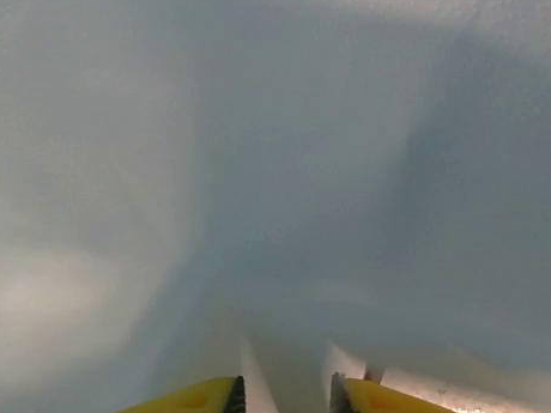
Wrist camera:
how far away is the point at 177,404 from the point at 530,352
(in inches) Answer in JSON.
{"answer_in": 5.9}
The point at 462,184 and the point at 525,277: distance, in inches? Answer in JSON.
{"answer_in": 1.6}
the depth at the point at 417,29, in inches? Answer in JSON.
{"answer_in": 6.1}
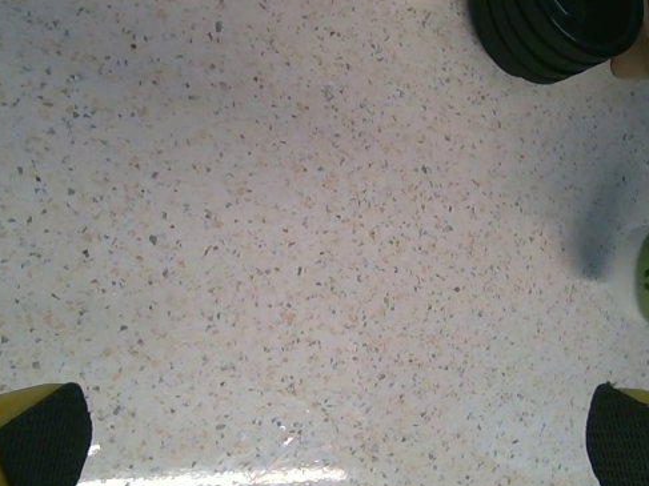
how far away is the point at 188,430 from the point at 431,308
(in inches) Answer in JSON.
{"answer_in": 5.8}
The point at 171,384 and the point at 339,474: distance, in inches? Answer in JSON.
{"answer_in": 4.1}
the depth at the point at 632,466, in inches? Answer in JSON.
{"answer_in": 3.2}
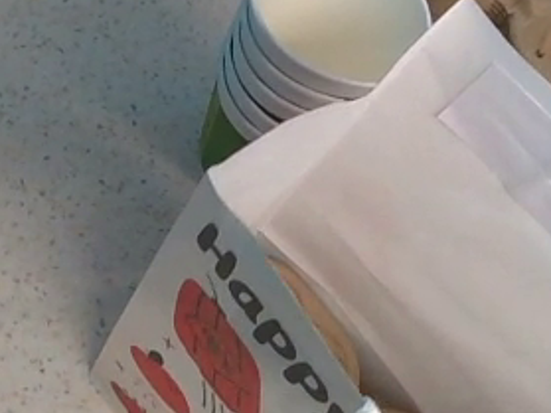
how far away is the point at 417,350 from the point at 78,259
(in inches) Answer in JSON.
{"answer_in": 7.7}
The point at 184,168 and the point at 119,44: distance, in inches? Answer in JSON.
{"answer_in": 3.9}
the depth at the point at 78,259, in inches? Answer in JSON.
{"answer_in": 17.4}
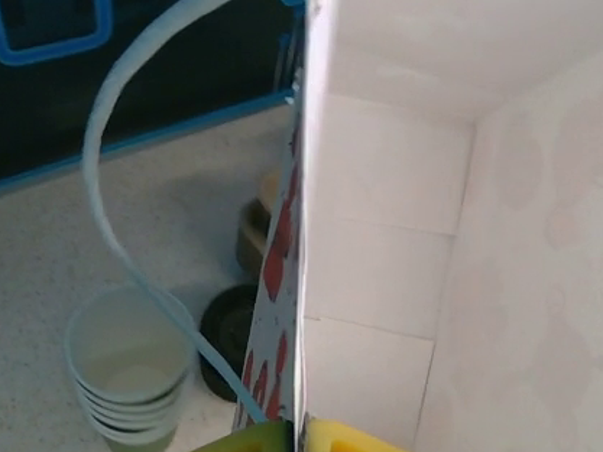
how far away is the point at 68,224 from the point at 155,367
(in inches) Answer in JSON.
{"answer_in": 11.7}
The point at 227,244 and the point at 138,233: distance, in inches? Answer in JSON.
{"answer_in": 4.3}
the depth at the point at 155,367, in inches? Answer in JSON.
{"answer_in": 17.2}
